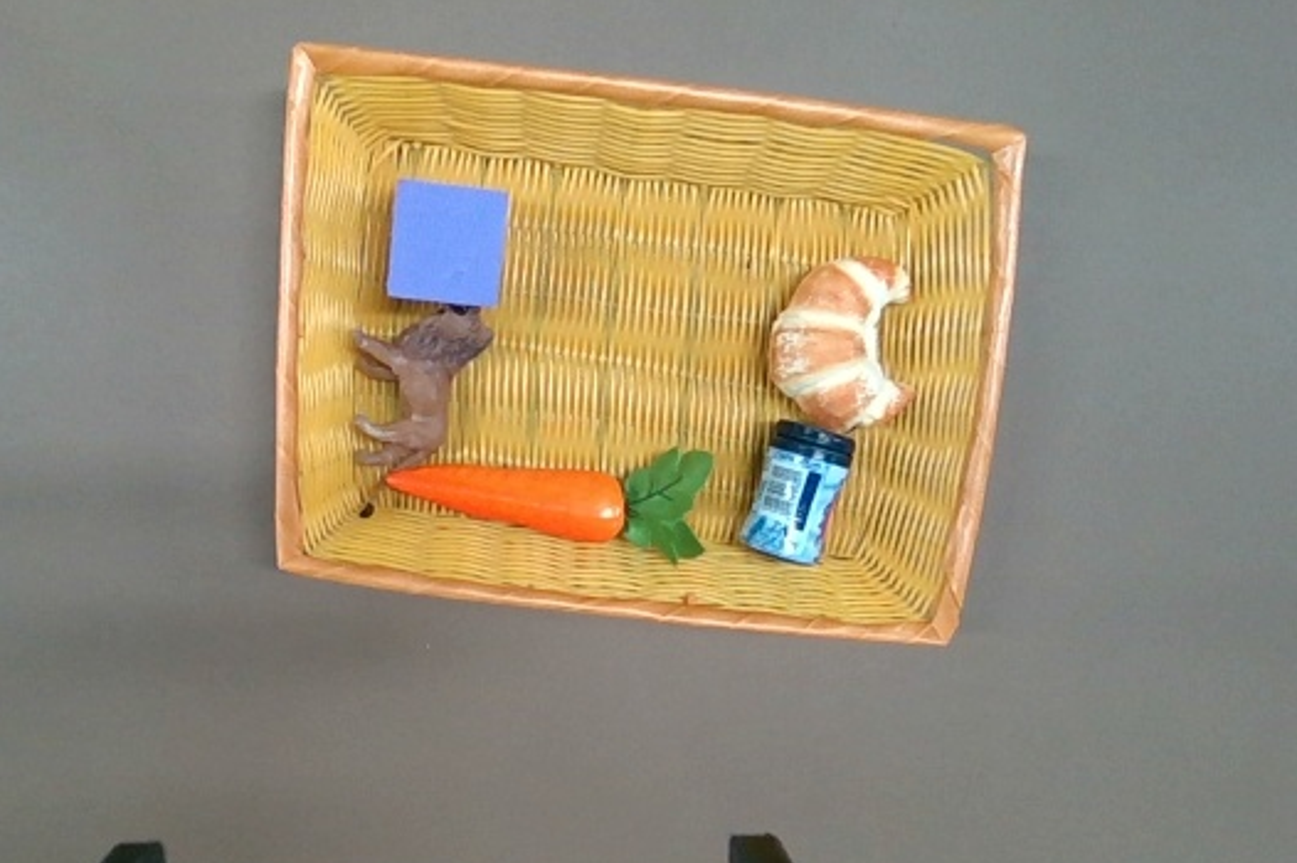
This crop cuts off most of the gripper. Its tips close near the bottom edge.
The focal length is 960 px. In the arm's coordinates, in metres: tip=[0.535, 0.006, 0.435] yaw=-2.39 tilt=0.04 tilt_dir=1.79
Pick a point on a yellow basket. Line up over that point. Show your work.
Yellow basket: pixel (659, 94)
Where the gripper would land: (505, 501)
Error right in the picture ≈ 0.082 m
Error up in the picture ≈ 0.219 m
Picture right, in the arm's axes = (cos(yaw), sin(yaw)) = (cos(-2.39), sin(-2.39)) = (-0.731, -0.683)
Picture up, in the arm's axes = (-sin(yaw), cos(yaw)) = (0.683, -0.731)
Move = error right × picture right + error up × picture up = 0.082 × (-0.731, -0.683) + 0.219 × (0.683, -0.731) = (0.090, -0.216) m
New position = tip + move = (0.535, 0.006) + (0.090, -0.216) = (0.625, -0.210) m
Length of the move = √(0.090² + (-0.216)²) = 0.234 m
Lined up already (within 0.02 m)? 0.234 ≥ 0.02, so no
